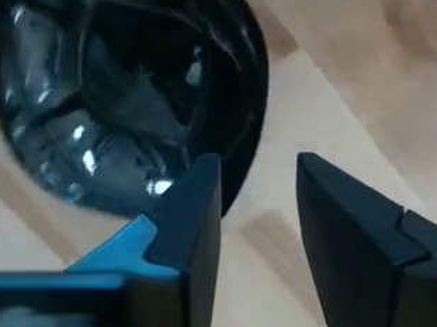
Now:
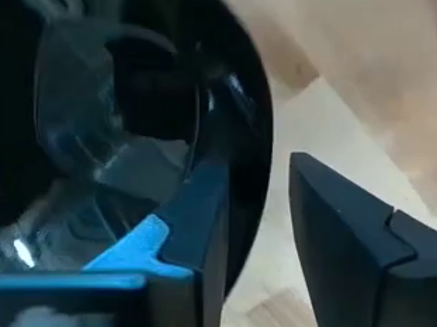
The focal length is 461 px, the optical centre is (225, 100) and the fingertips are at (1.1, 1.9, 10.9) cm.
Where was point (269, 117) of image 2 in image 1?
[265, 76]
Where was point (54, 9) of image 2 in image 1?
out of view
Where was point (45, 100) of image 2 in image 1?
[87, 59]
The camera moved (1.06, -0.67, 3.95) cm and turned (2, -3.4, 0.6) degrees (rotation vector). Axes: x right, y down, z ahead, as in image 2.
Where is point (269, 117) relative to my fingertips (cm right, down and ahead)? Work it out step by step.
Same point in image 1: (265, 76)
Lens distortion: small
Corrected for the turn = (265, 76) rotated by (-2, 3.4, -0.6) degrees = (293, 91)
Shift in y = 91 − 117 = -26 px
Pixels from centre = 91 − 100 = -9 px
Depth = (focal length × move down − pixels from centre × move ahead) / shift = (461 × (-0.67) − (-9) × 3.95) / (-26) = (-308.87 − (-35.55)) / (-26) = -273.32 / (-26) = 10.5 cm
Right of the camera = (x − centre x) × depth / focal length = (269 − 225) × 10.5 / 461 = 1.0 cm
Down from the camera = (y − centre y) × depth / focal length = (117 − 100) × 10.5 / 461 = 0.4 cm
From the fingertips = (right, down, depth) − fingertips = (1.0, 0.4, 10.5) − (1.1, 1.9, 10.9) = (-0.1, -1.5, -0.4) cm
Is that point where the fingertips would close? maybe
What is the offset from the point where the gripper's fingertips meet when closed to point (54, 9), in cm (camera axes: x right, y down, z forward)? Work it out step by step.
Same point in image 1: out of view, so can't triangulate
Estimated depth ≈ 10.7 cm
Right of the camera = (x − centre x) × depth / focal length = (54 − 225) × 10.7 / 461 = -4.0 cm
Down from the camera = (y − centre y) × depth / focal length = (9 − 100) × 10.7 / 461 = -2.1 cm
From the fingertips = (right, down, depth) − fingertips = (-4.0, -2.1, 10.7) − (1.1, 1.9, 10.9) = (-5.1, -4.0, -0.2) cm
Is that point where the fingertips would close? no
